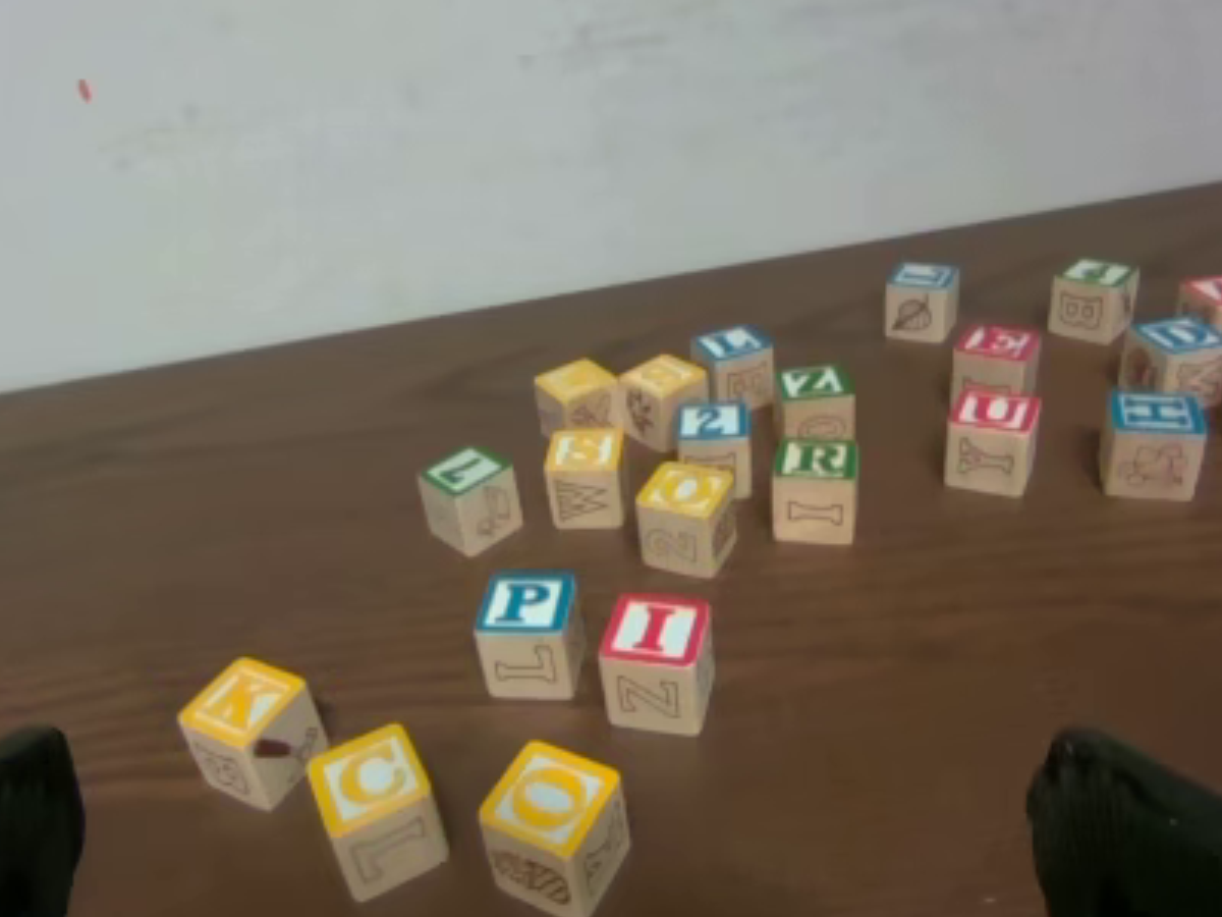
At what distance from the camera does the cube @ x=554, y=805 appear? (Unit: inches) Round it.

10 inches

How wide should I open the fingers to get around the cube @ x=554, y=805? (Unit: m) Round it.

0.04 metres

